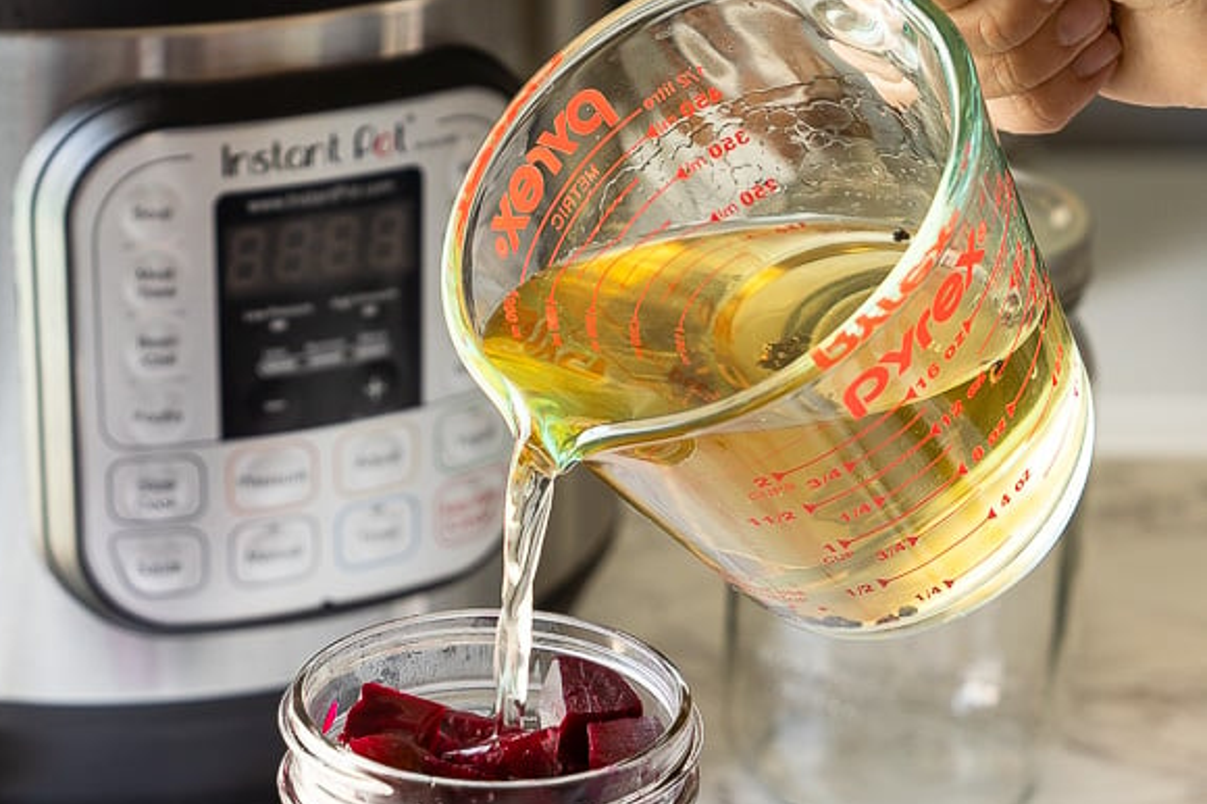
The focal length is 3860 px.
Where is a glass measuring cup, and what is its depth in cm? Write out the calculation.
Location: (781, 286)
Edges: (619, 11), (974, 605)
Apparent span = √((974 - 619)² + (605 - 11)²) = 692 px
True span ≈ 13.9 cm
Distance from the camera = focal length × true span / apparent span = 3860 × 13.9 / 692 = 77.5 cm
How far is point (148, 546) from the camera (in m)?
0.96
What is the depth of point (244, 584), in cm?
97.3
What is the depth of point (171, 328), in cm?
93.3
